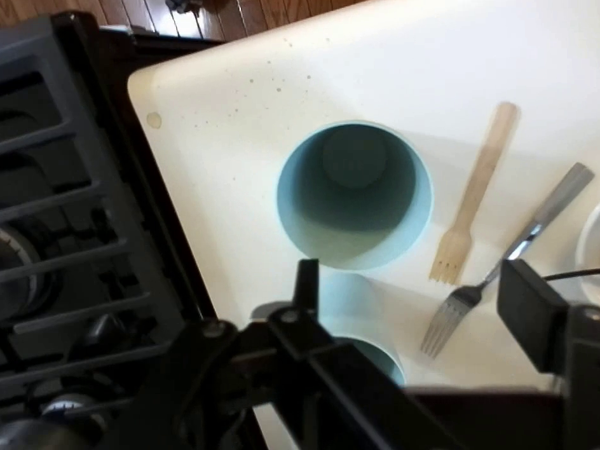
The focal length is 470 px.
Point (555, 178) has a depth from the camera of 0.360 m.
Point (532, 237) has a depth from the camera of 0.377 m.
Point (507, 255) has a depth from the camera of 0.385 m.
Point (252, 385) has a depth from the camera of 0.115 m.
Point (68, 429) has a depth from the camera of 0.474 m.
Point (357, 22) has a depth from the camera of 0.343 m.
